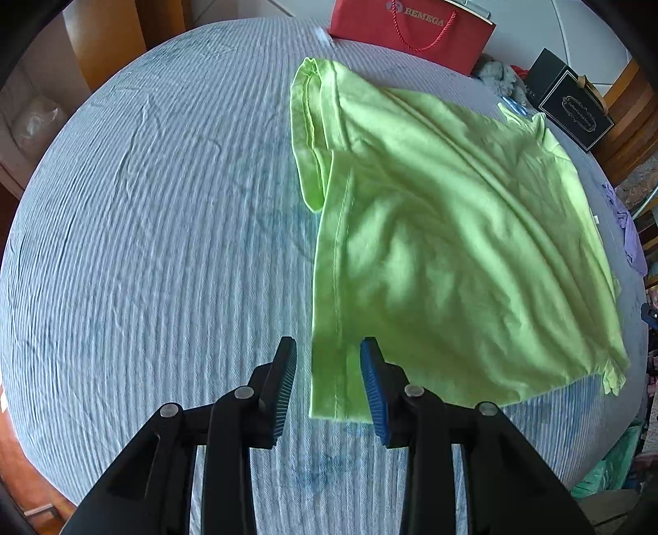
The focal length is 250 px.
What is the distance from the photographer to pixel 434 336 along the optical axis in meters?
0.15

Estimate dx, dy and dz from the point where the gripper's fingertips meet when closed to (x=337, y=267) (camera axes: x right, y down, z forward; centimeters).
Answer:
(0.7, -4.3, 1.8)

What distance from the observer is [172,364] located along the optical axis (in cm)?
13.2

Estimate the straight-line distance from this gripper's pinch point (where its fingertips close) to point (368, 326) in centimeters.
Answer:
3.0

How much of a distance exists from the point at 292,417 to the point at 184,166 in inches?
8.19

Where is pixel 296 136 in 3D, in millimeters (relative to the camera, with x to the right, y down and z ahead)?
(-25, -121, 188)

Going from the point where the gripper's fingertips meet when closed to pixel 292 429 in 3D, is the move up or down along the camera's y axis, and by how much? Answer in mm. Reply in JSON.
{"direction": "down", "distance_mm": 53}

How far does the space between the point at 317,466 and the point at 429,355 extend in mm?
99

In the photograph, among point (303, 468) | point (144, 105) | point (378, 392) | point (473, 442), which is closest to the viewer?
point (473, 442)

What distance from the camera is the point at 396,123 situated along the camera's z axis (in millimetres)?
184

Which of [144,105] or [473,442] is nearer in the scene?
[473,442]

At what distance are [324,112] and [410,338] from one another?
203mm

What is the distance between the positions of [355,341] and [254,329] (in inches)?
2.36

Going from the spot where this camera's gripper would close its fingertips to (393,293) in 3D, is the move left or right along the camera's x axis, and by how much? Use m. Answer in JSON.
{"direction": "right", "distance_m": 0.041}

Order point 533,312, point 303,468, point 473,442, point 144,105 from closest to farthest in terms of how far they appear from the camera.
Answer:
1. point 473,442
2. point 303,468
3. point 533,312
4. point 144,105

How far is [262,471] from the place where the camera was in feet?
0.39

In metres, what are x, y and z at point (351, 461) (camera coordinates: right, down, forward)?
(0.016, 0.112, 0.127)

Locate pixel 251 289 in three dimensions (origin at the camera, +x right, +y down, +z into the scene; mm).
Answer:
(-47, 5, 152)

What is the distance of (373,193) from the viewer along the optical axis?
0.16 metres

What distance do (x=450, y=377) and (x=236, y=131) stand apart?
0.858ft

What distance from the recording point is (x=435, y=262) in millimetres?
158

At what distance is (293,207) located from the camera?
0.17 meters

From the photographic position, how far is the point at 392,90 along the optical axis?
21.6cm

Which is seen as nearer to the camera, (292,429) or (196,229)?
(292,429)

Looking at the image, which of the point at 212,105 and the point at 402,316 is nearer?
the point at 402,316

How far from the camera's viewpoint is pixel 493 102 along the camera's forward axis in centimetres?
29.0

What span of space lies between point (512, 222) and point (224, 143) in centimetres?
25.7
